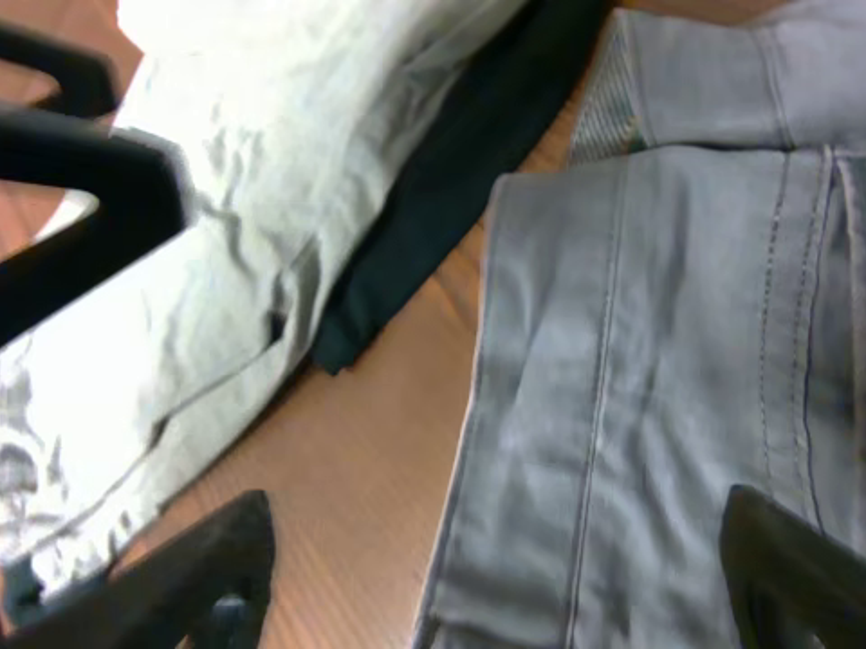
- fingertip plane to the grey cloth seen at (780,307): 55 millimetres
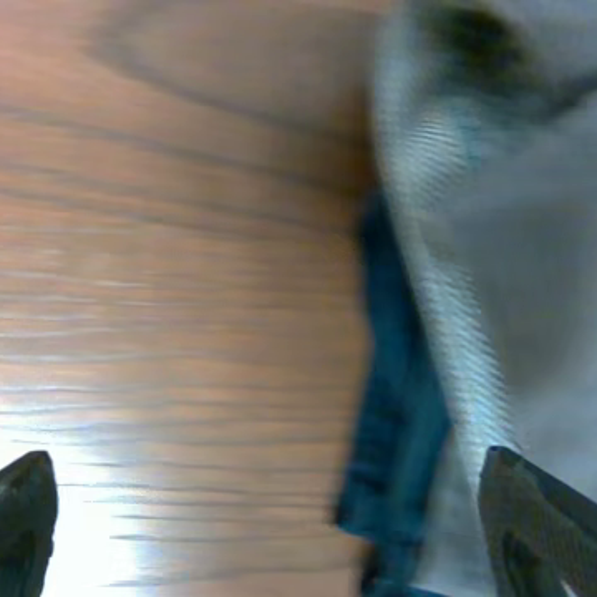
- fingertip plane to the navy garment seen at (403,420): 94 millimetres
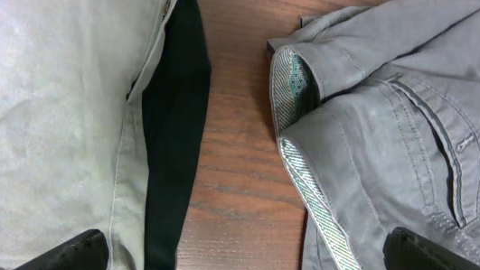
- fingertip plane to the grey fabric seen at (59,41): 140 millimetres
